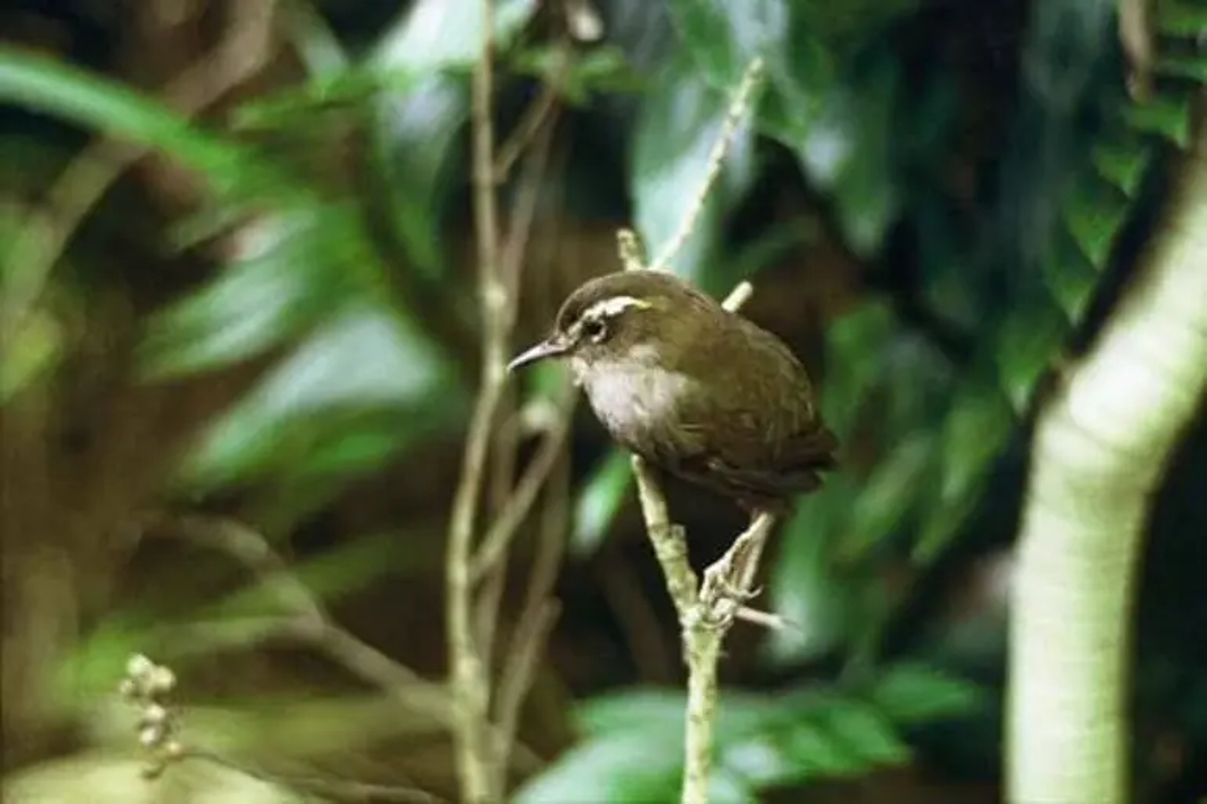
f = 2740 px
teleop here, will the large green leaf at (264, 292) fit between the pads at 0.82 inches open?
1. No 2. Yes
1.
To grasp the green leaf at (331, 406), what opening width is needed?
1. 2.0 inches 2. 1.1 inches
1.
Which is more close to camera, the green leaf at (331, 406) or the thin branch at (714, 163)?
1. the green leaf 2. the thin branch
2.
how wide the small brown bird at (693, 387) is?
1. 0.8 inches 2. 1.5 inches 3. 5.1 inches 4. 2.8 inches
2.
How far off is the small brown bird at (693, 387) from whoever took this picture?
1. 15.8 inches 2. 10.3 inches 3. 24.2 inches 4. 37.1 inches
3.
What is the distance between the camera and the large green leaf at (264, 292)?
1. 26.8 inches 2. 57.9 inches 3. 39.4 inches 4. 18.2 inches
3.
